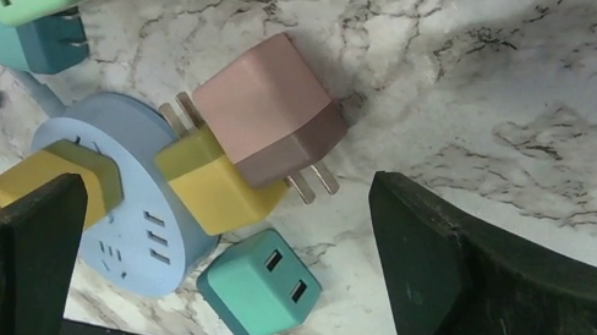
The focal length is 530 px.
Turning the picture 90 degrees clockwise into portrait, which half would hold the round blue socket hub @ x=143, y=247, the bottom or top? top
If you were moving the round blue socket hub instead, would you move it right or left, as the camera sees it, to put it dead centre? right
